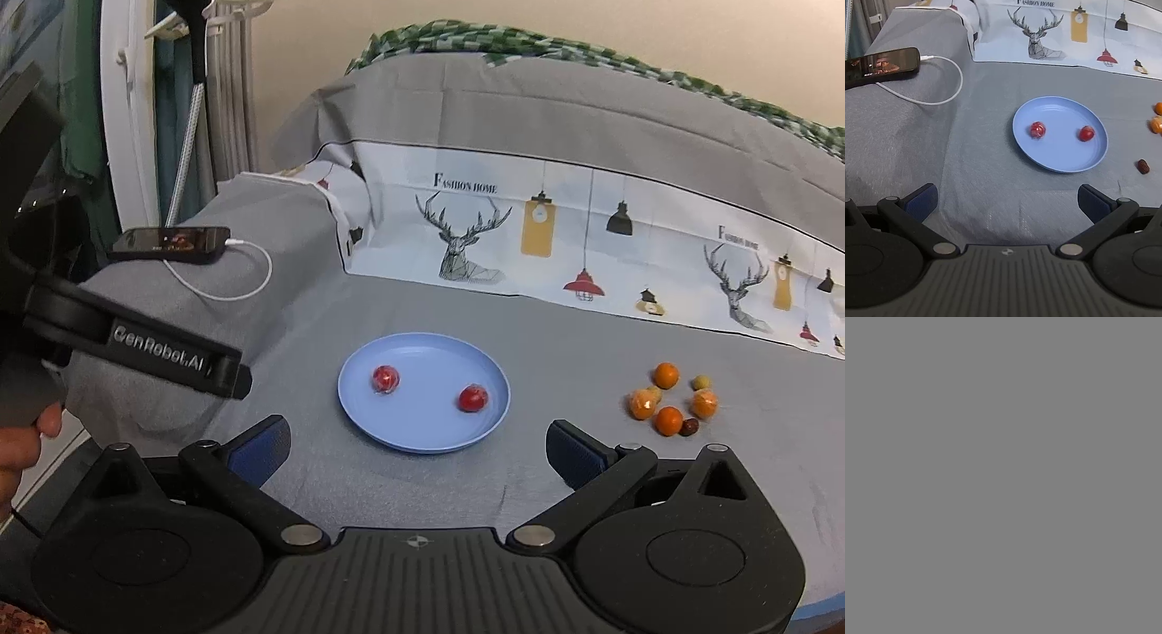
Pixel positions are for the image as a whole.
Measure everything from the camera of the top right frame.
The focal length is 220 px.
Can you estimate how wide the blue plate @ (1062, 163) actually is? 19.6 cm
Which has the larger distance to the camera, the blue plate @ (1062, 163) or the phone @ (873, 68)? The blue plate
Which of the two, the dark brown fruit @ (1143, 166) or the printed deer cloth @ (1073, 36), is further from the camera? The printed deer cloth
